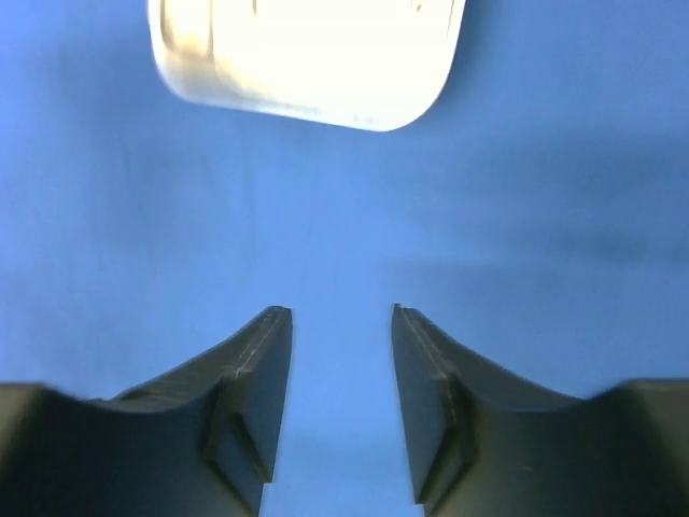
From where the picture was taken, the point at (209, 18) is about 23.6 cm away.
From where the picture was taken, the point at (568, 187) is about 21.1 cm away.
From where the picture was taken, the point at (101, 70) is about 29.0 cm away.
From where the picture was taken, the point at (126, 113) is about 29.1 cm away.
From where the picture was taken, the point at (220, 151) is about 27.4 cm away.
